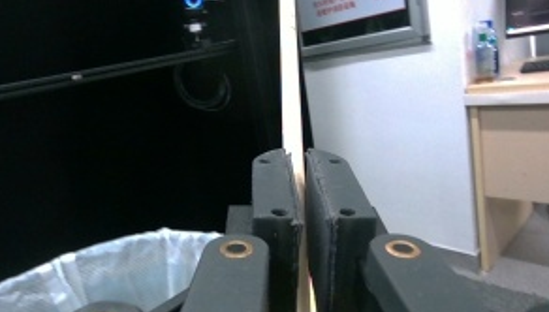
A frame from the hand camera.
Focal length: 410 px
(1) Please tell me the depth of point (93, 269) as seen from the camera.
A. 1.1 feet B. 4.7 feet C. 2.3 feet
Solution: A
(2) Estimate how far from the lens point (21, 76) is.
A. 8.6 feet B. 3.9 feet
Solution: B
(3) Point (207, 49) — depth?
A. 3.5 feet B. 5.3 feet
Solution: B
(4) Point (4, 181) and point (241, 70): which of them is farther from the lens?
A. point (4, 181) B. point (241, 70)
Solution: B
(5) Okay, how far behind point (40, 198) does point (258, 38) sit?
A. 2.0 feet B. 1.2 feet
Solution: B
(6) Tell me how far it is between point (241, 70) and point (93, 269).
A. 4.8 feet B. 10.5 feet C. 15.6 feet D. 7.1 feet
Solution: A
